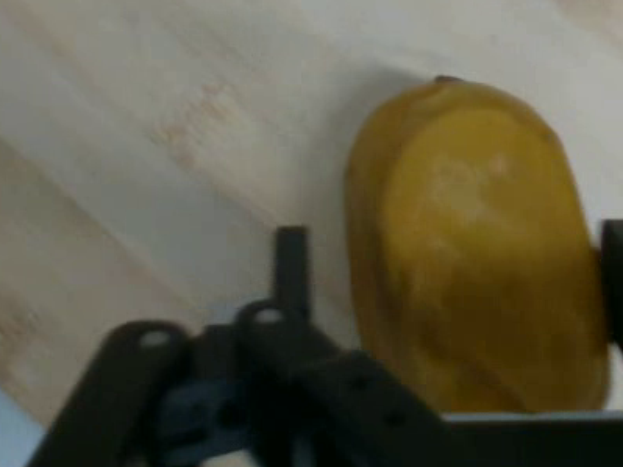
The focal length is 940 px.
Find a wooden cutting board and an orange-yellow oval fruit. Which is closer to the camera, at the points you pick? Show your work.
Wooden cutting board: at (114, 19), depth: about 23.0 cm
Orange-yellow oval fruit: at (472, 238), depth: about 18.5 cm
Depths: 18.5 < 23.0
Closer to the camera: orange-yellow oval fruit
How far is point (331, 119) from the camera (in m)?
0.232
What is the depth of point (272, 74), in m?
0.232
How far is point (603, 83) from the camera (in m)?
0.238
